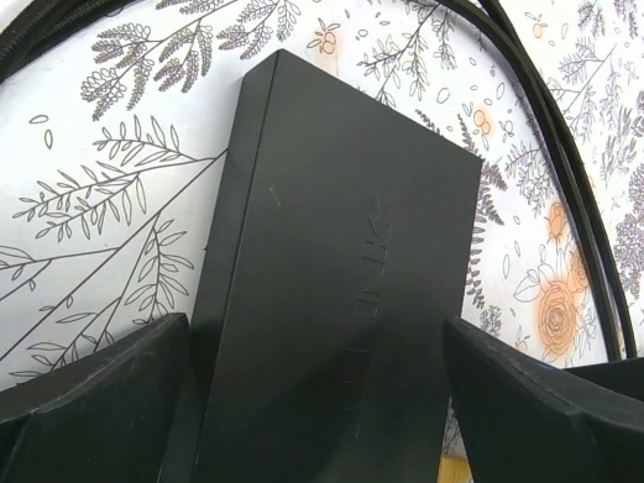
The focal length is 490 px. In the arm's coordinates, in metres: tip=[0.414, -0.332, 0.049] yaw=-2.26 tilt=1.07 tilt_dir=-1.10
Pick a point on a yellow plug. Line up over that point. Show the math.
Yellow plug: pixel (455, 468)
Where the gripper would land: (311, 327)
Gap right in the image ≈ 0.088 m
Gap up in the image ≈ -0.064 m
Image right, in the arm's axes = (cos(yaw), sin(yaw)) = (cos(-2.26), sin(-2.26)) = (-0.636, -0.772)
Image up, in the arm's axes = (-sin(yaw), cos(yaw)) = (0.772, -0.636)
Move = gap right · image right + gap up · image up = 0.088 · (-0.636, -0.772) + (-0.064) · (0.772, -0.636) = (-0.105, -0.027) m
Goal = tip + move = (0.414, -0.332) + (-0.105, -0.027) = (0.309, -0.359) m
Distance to move = √((-0.105)² + (-0.027)²) = 0.108 m
Lined up to begin with (within 0.02 m)? 0.108 ≥ 0.02, so no
